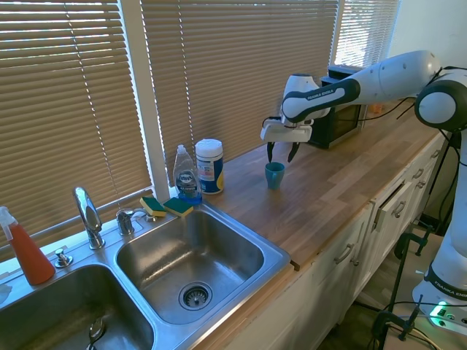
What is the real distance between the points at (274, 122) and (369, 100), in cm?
35.6
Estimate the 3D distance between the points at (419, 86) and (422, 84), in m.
0.007
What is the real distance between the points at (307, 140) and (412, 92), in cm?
45.4
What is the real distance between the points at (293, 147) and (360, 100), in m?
0.388
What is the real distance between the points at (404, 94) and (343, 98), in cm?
14.5
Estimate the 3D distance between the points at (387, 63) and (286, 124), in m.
0.394
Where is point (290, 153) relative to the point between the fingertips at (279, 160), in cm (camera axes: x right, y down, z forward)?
4.3, -2.9, -0.7
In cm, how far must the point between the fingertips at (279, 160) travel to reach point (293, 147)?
7.8
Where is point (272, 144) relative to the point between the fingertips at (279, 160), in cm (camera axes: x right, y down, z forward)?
-3.8, -5.8, -6.4
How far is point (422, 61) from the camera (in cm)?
67.6
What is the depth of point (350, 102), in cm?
80.7
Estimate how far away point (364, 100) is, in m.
0.792
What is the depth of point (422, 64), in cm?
67.6
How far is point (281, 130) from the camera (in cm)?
109.5
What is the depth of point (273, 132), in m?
1.089
